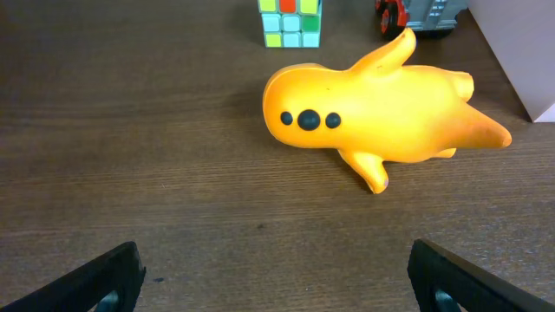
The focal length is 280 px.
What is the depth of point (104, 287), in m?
0.075
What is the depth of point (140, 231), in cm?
20.0
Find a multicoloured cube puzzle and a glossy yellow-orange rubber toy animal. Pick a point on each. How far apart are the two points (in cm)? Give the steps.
Multicoloured cube puzzle: at (290, 21), depth ~ 27.3 cm
Glossy yellow-orange rubber toy animal: at (381, 113), depth ~ 17.3 cm
Difference across the image ~ 11.7 cm
Depth difference = 27.3 - 17.3 = 10.0 cm
Straight-line distance = sqrt(difference across the image**2 + depth difference**2) = sqrt(11.7**2 + 10.0**2) = 15.4 cm
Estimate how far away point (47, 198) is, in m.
0.220
